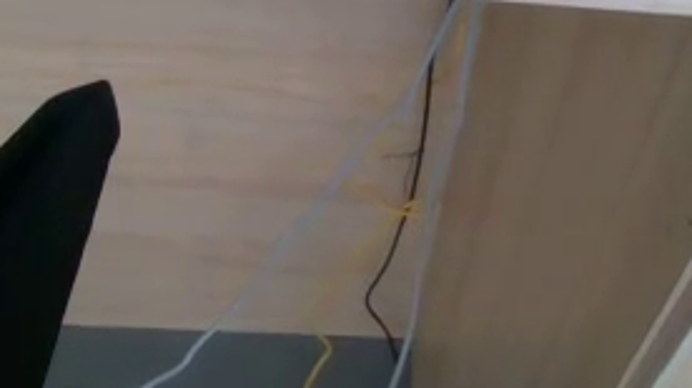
1. what depth is the surface at <254, 151> at
93.1 cm
2. what depth is the surface at <645, 128> at
41.4 cm
3. what depth is the surface at <334, 219> at
100.5 cm
4. what depth is the surface at <512, 234> at
65.1 cm
